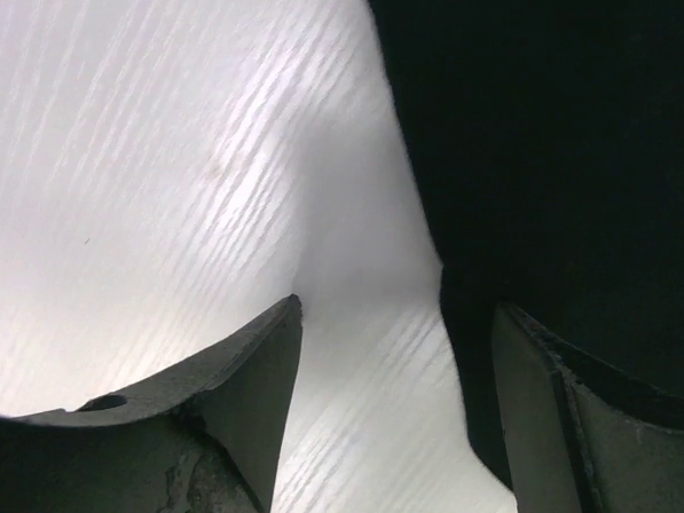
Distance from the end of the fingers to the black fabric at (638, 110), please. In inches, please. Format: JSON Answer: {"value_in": 3.5}
